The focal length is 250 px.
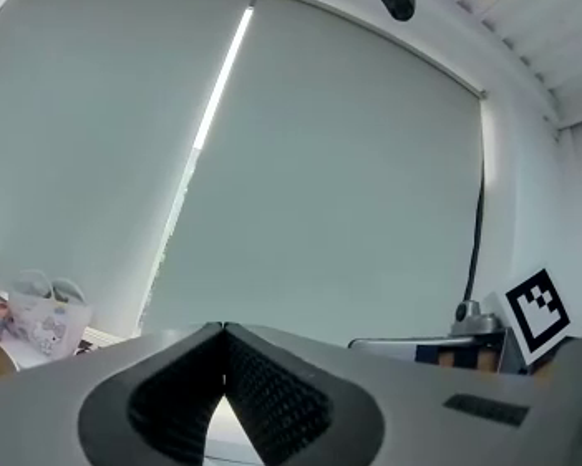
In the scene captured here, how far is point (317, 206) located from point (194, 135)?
2.063 feet

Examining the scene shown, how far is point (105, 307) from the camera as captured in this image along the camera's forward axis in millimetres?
885

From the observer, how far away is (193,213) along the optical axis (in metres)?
0.947

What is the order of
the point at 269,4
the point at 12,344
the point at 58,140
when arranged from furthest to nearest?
the point at 269,4 > the point at 58,140 > the point at 12,344

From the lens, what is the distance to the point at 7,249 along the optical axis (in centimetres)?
70.1

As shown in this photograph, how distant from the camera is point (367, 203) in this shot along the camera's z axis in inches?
48.24

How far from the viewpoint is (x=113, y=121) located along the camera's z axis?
865 mm

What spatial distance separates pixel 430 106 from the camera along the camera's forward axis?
1.416 meters

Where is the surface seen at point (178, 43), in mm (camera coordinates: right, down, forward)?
(-507, -939, 947)

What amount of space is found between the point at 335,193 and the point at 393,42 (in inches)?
43.89

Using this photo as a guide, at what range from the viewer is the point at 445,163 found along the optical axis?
1.430 meters

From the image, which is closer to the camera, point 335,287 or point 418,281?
point 335,287

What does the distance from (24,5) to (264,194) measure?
6.417 ft

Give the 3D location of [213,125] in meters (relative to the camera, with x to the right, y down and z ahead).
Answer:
(-0.319, -0.464, 0.979)

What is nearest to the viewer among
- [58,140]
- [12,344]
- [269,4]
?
[12,344]

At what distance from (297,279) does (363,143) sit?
28.59 inches

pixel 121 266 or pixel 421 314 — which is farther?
pixel 421 314

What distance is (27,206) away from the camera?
73.5cm

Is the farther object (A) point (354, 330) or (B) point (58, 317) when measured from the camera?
(A) point (354, 330)

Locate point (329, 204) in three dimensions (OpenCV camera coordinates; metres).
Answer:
(0.172, -0.124, 1.154)

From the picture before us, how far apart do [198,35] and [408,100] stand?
3.999 ft

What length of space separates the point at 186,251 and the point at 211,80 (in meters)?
0.802

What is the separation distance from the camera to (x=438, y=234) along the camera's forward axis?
1.392 meters
